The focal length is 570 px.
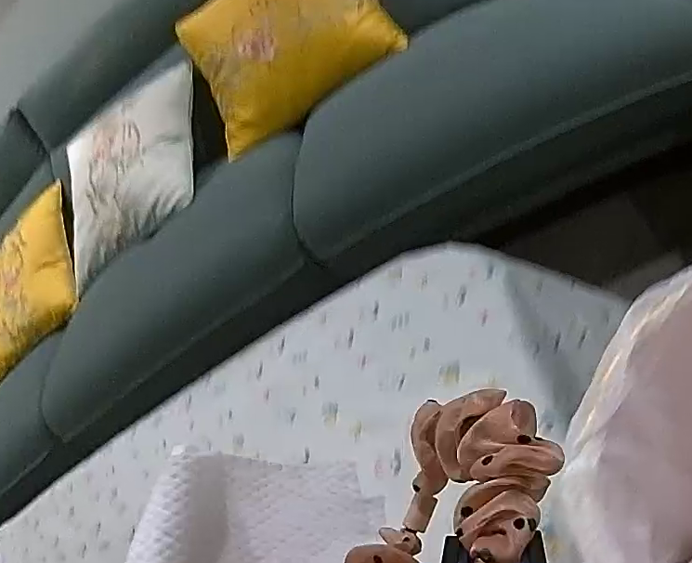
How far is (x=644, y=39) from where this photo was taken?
0.705 meters

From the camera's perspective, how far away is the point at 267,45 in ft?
3.657

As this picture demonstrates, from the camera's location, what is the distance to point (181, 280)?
0.975 m

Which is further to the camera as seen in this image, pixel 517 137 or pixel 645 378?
pixel 517 137

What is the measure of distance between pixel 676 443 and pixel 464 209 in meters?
0.576

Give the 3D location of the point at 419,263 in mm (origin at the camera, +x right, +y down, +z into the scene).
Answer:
(60, -15, 473)

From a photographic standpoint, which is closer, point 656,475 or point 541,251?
point 656,475

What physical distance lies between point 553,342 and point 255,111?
939 mm

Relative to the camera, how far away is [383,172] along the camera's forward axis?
83.3 centimetres

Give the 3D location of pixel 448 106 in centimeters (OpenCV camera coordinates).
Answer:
(13.6, -26.1, 81.7)

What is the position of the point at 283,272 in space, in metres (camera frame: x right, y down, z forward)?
(-0.098, -0.016, 0.908)

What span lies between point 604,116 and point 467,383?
0.573m

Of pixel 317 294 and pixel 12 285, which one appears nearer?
pixel 317 294

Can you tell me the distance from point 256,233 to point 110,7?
0.942 m

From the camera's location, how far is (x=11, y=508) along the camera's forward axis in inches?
46.70

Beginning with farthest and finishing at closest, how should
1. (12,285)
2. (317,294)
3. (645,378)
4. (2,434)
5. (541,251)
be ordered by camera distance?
(12,285) → (2,434) → (541,251) → (317,294) → (645,378)

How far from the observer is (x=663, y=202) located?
969mm

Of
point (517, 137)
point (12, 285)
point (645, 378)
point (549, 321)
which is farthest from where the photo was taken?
point (12, 285)

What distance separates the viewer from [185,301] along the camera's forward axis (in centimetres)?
95.8

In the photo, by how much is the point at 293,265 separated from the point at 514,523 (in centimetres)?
81.1

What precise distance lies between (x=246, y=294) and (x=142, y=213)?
40.5 centimetres

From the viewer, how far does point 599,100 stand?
2.408 ft

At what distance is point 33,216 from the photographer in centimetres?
142.0
